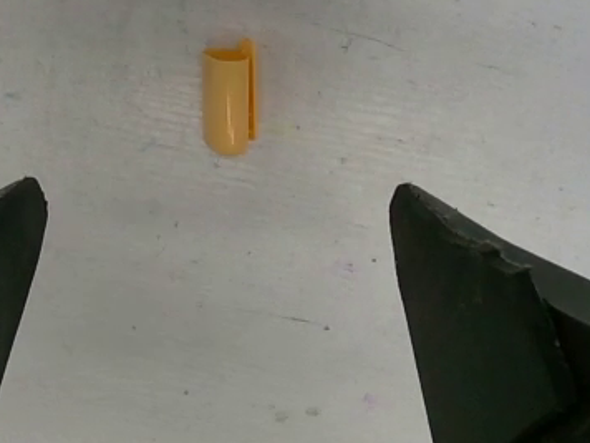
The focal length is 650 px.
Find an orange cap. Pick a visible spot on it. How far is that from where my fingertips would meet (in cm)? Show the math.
Where the fingertips would meet: pixel (214, 200), depth: about 14.9 cm
Orange cap: pixel (229, 68), depth: about 24.4 cm
Ahead = object depth - fingertip depth = 24.4 - 14.9 = 9.5 cm
Right of the fingertips: about 0.1 cm
Down from the fingertips: about -3.9 cm
Distance = sqrt(ahead^2 + right^2 + down^2) = sqrt(9.5^2 + 0.1^2 + (-3.9)^2) = 10.3 cm
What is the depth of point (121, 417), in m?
0.32
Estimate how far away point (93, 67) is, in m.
0.27
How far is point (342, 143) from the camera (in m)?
0.27
